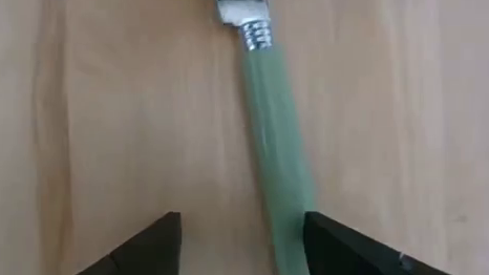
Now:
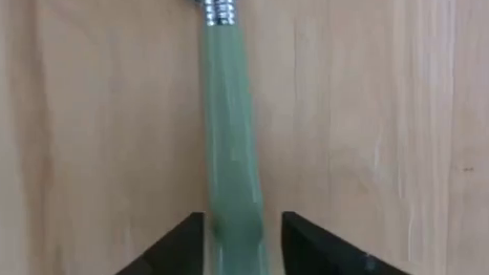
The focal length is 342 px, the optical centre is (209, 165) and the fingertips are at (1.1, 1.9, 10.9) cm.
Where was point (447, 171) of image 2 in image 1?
[443, 219]
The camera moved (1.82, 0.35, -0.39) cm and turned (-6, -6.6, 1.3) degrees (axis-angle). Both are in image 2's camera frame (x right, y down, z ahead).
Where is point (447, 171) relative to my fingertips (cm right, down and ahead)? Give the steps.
Match in image 1: (443, 219)
Lens distortion: small
With the camera's turn undone = (443, 219) rotated by (6, 6.6, -1.3) degrees = (504, 180)
Disparity in x = 504 - 447 = 57 px
Pixels from centre = 504 - 209 = 295 px
Depth = (focal length · move right - pixels from centre · move ahead) / disparity = (342 · 1.82 - 295 · (-0.39)) / 57 = (622.44 - (-115.05)) / 57 = 737.49 / 57 = 12.9 cm
Right of the camera = (x - centre x) · depth / focal length = (447 - 209) · 12.9 / 342 = 9.0 cm
Down from the camera = (y - centre y) · depth / focal length = (171 - 165) · 12.9 / 342 = 0.2 cm
Offset = (right, down, depth) - fingertips = (9.0, 0.2, 12.9) - (1.1, 1.9, 10.9) = (7.9, -1.7, 2.0) cm
Between the fingers? no
